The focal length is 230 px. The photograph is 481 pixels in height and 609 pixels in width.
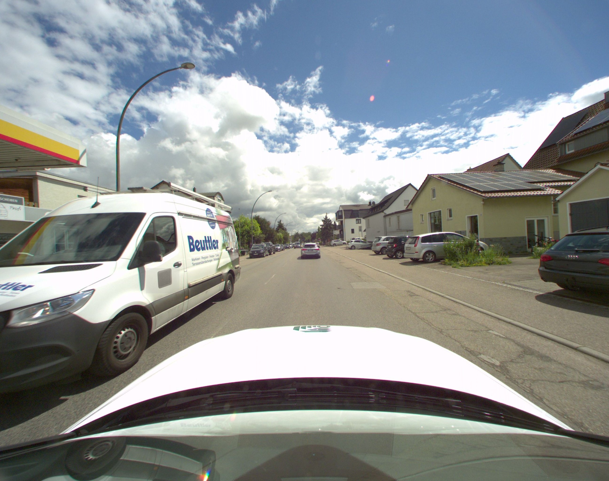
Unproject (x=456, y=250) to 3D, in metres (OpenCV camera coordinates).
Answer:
(7.01, 0.52, 10.79)

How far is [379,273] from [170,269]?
859 cm

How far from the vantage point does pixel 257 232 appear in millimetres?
41664

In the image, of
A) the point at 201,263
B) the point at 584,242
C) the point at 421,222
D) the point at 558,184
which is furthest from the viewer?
the point at 421,222

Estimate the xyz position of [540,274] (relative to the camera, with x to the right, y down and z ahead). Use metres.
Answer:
(5.28, 0.79, 5.19)

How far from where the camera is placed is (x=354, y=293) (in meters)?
6.51

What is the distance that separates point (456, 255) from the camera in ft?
35.9

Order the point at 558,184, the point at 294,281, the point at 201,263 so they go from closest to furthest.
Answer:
the point at 201,263 → the point at 294,281 → the point at 558,184

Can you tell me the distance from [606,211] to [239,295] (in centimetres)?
1337

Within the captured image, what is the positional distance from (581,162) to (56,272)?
2943cm

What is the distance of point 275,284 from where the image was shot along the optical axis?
324 inches

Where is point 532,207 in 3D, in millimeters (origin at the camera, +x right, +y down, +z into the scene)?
(13887, -1965, 14156)

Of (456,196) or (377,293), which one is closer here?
(377,293)

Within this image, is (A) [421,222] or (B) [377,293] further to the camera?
(A) [421,222]

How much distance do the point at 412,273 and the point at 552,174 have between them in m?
16.8

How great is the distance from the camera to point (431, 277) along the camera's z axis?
8212mm

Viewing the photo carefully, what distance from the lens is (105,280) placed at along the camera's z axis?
2.75 metres

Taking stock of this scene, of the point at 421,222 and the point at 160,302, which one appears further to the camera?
the point at 421,222

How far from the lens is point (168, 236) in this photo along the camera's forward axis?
13.3ft

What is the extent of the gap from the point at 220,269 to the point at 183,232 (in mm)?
1746

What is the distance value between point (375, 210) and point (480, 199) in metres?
42.3

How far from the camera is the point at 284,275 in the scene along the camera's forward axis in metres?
10.6

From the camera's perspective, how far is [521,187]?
1402 centimetres
